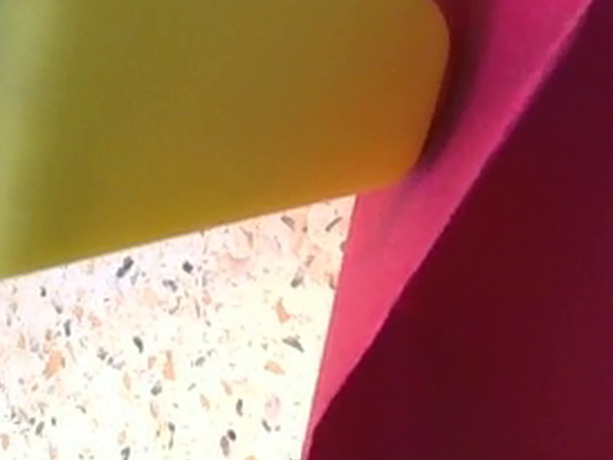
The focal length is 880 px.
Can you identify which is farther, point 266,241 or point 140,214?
point 266,241

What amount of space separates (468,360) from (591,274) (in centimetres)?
1.6

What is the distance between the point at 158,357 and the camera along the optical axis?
13.5cm

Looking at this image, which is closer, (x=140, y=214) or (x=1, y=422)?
(x=140, y=214)

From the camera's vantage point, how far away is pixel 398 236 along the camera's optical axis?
0.261 feet

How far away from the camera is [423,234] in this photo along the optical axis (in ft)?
0.240

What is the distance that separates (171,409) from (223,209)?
76mm

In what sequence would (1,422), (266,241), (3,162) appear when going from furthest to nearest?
1. (1,422)
2. (266,241)
3. (3,162)

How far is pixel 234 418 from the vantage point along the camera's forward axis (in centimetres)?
12.3

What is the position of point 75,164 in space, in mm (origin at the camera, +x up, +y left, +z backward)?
(4, 14, -54)

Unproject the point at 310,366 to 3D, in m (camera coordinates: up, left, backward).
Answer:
(-0.018, -0.001, -0.115)

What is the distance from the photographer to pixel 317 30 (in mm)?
62

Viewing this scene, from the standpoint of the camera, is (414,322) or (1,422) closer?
(414,322)

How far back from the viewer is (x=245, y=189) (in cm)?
6.3

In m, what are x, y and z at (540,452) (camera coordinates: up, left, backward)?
(-0.023, -0.024, -0.089)

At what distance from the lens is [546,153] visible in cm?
8.9

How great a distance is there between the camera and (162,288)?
13.6 centimetres

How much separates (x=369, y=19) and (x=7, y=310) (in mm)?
120

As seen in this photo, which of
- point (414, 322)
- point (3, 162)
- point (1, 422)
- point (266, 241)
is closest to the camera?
point (3, 162)

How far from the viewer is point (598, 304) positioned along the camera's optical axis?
0.281 feet

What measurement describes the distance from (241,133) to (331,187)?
1.1 centimetres

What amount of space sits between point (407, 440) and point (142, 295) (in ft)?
0.201
